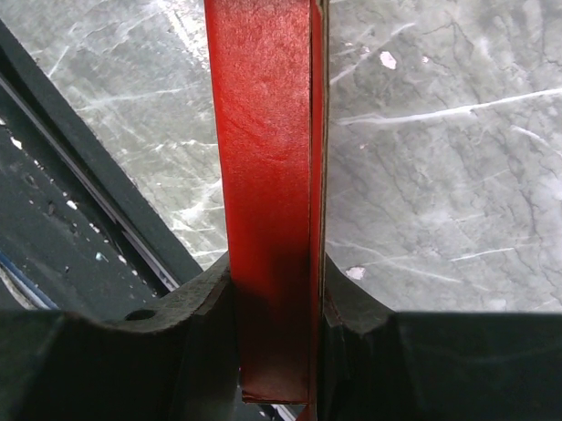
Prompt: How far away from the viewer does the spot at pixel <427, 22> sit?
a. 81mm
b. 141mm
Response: b. 141mm

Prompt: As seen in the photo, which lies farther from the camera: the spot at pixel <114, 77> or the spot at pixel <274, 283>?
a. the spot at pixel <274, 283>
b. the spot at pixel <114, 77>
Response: b. the spot at pixel <114, 77>

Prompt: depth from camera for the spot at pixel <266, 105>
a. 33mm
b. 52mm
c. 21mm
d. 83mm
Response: d. 83mm

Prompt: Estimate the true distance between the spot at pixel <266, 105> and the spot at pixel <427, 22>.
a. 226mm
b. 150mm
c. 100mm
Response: c. 100mm

